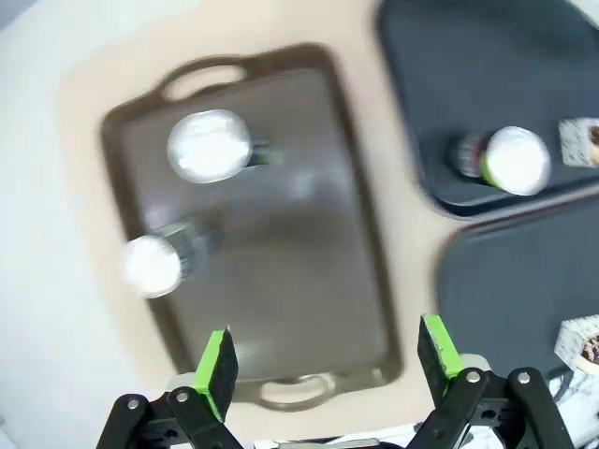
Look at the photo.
**Question:** Give me the range from the camera to point (463, 205).
[A] 519 mm
[B] 1186 mm
[C] 784 mm
[D] 343 mm
**Answer:** D

**Question:** Taking depth into account, what's the distance between point (514, 308) and point (428, 50)?
[A] 191 mm
[B] 325 mm
[C] 939 mm
[D] 552 mm
**Answer:** B

**Question:** Point (258, 57) and point (514, 308): which one is nearer to the camera?
[A] point (258, 57)
[B] point (514, 308)
**Answer:** A

